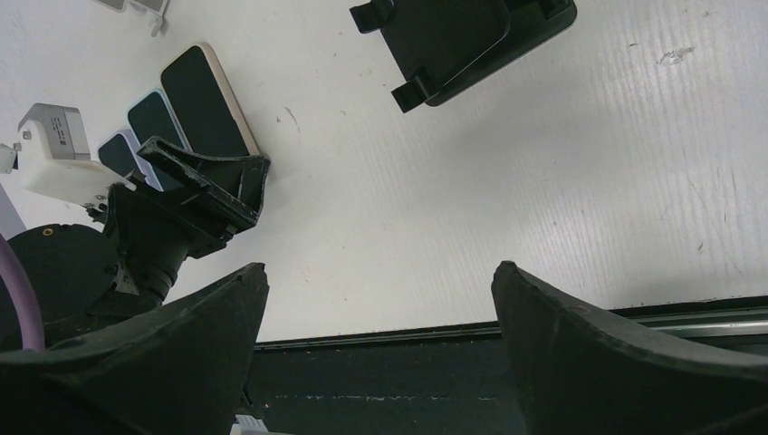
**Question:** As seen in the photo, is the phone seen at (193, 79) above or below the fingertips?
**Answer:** above

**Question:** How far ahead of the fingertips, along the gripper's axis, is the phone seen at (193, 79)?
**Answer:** around 27.3 cm

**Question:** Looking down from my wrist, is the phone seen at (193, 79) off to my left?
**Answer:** yep

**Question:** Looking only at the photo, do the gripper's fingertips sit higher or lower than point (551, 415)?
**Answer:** higher

